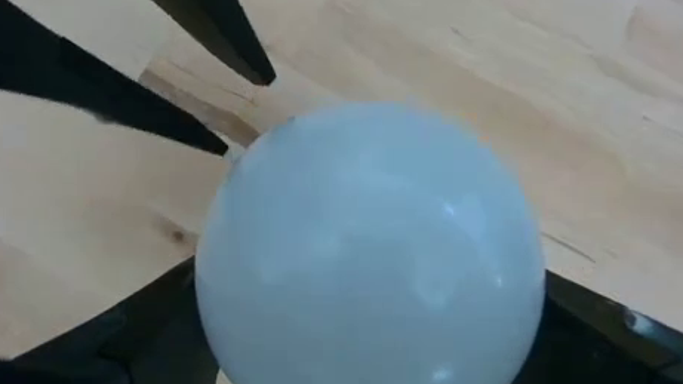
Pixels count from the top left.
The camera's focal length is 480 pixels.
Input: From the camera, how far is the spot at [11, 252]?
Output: 20.1 cm.
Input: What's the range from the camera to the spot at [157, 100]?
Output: 11.9 cm.
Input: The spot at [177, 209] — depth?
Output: 21.1 cm.
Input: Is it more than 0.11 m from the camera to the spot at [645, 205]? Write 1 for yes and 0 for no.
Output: 1
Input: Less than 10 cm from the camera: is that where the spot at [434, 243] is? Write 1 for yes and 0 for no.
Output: 1
